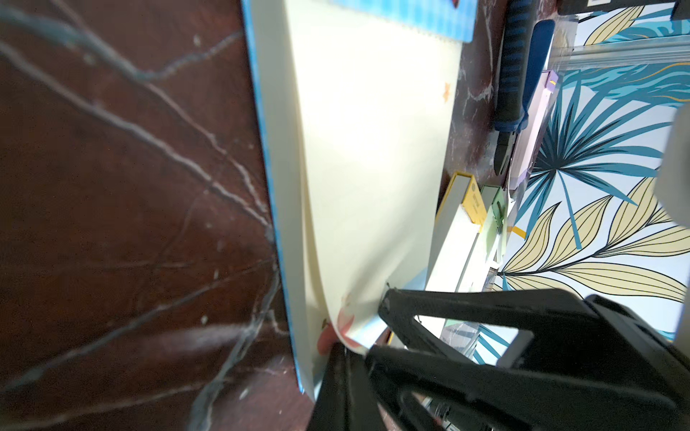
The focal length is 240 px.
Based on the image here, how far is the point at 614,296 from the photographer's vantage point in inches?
21.56

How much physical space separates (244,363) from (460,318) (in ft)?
0.285

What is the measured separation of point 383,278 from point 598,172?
0.782 meters

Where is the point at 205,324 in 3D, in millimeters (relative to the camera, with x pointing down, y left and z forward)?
(28, 38, 67)

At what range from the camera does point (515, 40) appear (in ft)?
0.585

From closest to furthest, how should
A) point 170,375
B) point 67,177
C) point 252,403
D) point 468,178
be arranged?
point 67,177, point 170,375, point 252,403, point 468,178

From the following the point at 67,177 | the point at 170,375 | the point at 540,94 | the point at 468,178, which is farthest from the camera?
the point at 540,94

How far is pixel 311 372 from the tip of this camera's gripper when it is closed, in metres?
0.014

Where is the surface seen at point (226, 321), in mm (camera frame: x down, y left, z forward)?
(29, 35, 71)

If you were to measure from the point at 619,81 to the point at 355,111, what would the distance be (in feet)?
2.928

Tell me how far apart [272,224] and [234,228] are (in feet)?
0.039

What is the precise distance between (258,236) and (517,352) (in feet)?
0.387

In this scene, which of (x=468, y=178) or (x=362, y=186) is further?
(x=468, y=178)

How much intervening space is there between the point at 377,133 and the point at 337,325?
6.9 centimetres

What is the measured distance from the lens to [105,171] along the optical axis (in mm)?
44

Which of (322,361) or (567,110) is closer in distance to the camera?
(322,361)

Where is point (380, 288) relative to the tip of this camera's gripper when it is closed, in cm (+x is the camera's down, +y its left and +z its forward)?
(-1.8, -1.7, 1.8)

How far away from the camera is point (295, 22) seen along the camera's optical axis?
50 millimetres

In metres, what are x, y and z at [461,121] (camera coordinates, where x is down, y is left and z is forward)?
(-0.061, -0.082, 0.168)

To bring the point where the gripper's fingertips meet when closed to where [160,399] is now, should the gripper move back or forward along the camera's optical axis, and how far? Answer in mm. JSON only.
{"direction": "back", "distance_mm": 33}

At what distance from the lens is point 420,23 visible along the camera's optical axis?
6.9cm

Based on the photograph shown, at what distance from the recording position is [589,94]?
0.616m

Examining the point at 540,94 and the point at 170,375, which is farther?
the point at 540,94

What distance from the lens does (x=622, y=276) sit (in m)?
0.544

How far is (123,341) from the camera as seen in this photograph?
53mm

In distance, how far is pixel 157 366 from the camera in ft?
0.198

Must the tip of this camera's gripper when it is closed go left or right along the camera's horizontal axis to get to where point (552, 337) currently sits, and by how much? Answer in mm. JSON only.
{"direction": "right", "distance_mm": 83}
